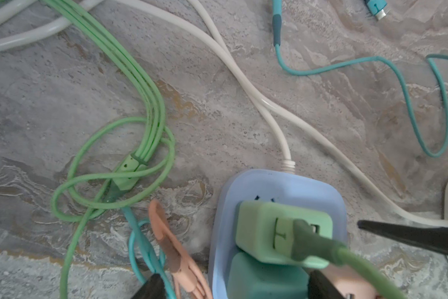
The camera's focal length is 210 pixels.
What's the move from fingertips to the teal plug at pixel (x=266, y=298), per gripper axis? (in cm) right: 1.4, then down: 0.2, then back: 0.5
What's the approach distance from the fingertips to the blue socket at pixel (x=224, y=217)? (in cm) 4.3
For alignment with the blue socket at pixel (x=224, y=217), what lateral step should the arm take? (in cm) left: 0.6
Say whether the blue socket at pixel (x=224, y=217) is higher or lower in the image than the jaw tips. higher
